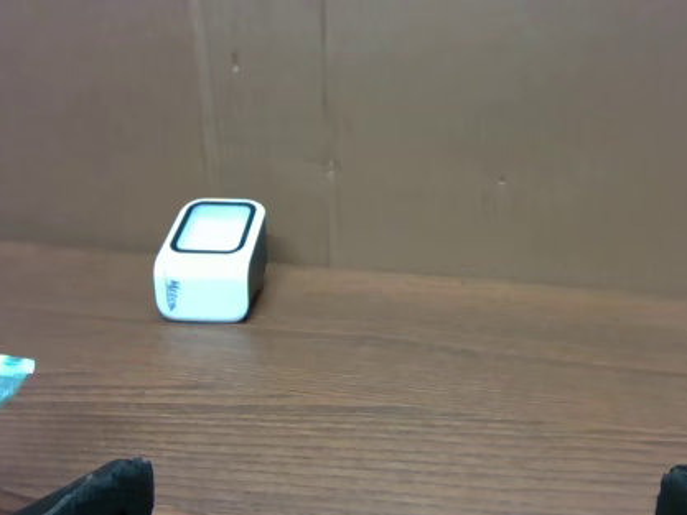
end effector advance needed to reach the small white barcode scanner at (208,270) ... 0.384 m
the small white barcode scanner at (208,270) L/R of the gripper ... left
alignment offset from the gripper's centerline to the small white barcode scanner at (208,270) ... left: 0.183 m, then down: 0.113 m
